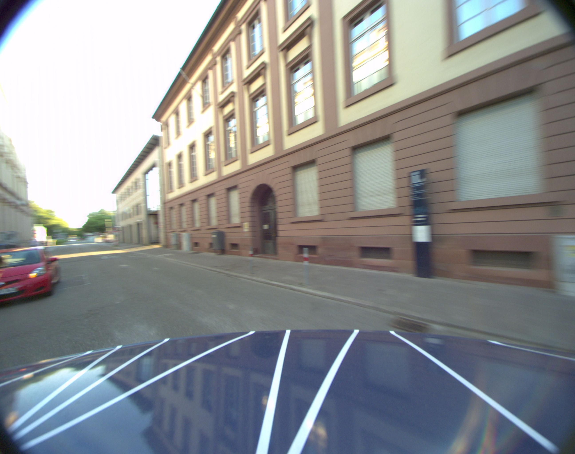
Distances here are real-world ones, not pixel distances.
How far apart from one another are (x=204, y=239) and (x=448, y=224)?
13794mm

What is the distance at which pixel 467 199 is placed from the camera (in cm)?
488

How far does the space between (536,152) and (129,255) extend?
23.9 m

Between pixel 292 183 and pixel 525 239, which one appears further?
pixel 292 183

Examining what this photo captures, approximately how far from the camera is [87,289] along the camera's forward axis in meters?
6.66

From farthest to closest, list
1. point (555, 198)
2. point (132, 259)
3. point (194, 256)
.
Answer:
point (132, 259)
point (194, 256)
point (555, 198)

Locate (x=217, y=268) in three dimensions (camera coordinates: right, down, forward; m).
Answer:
(-3.24, 1.78, 9.26)

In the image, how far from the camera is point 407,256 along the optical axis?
220 inches

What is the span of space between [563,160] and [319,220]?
5.57 meters

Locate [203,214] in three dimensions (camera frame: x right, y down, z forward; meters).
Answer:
(-6.16, -1.03, 14.54)

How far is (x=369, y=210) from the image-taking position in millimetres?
6497

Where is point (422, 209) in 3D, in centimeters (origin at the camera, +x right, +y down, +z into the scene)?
(336, -49, 506)

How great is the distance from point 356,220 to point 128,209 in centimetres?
4146

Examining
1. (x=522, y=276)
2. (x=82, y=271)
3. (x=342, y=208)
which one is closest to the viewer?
(x=522, y=276)

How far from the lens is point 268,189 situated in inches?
400

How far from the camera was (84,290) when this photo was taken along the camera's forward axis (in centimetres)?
654

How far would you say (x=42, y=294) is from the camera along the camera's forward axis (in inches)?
213

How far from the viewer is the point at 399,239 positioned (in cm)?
572

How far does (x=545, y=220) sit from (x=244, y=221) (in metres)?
10.3

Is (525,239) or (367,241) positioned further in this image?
(367,241)

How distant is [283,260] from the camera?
924cm

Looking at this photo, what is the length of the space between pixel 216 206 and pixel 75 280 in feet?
23.7

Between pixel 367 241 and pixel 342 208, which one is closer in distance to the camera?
pixel 367 241
